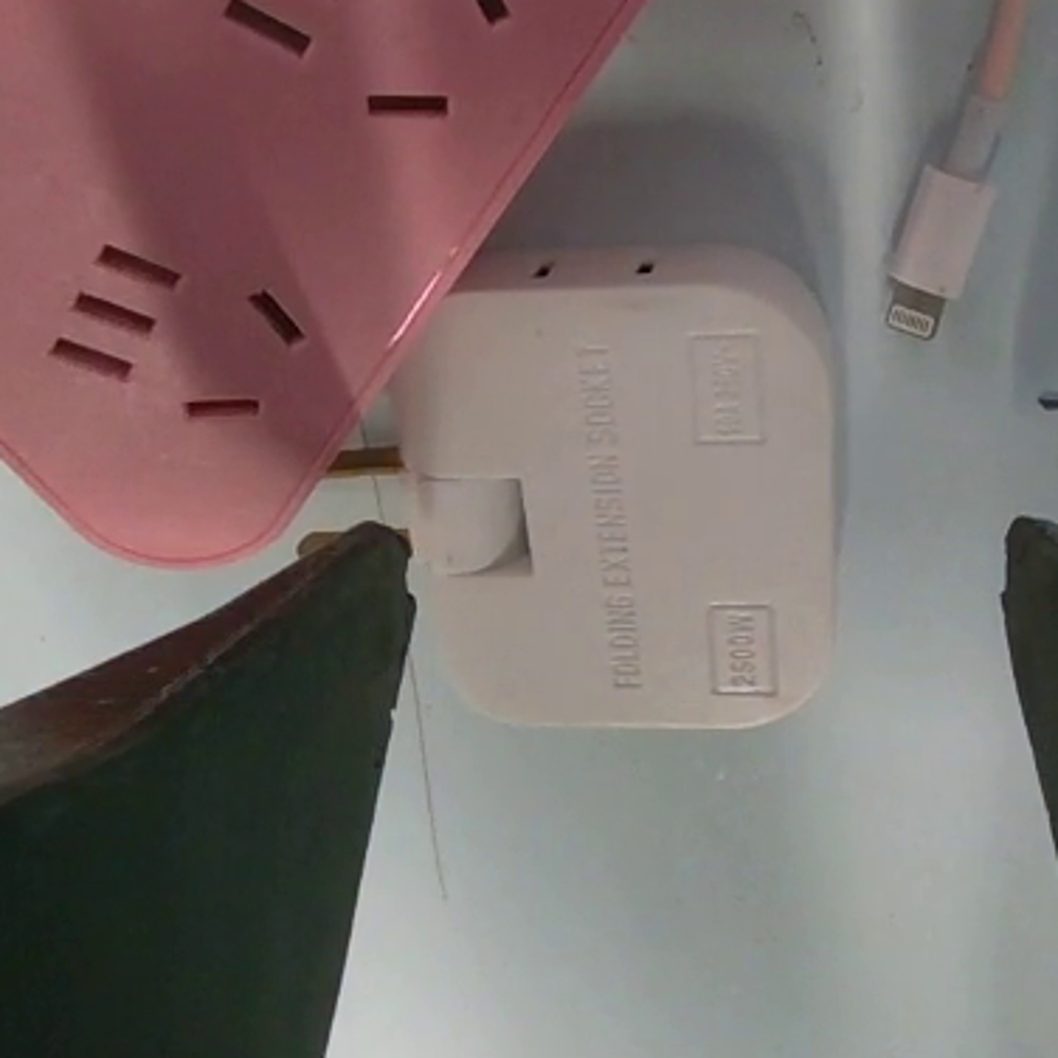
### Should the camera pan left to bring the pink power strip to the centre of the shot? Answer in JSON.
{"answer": "yes"}

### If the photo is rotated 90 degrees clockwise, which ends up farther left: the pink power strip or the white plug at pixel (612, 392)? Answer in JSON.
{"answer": "the white plug"}

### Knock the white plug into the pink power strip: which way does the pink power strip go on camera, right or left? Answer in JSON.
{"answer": "left"}

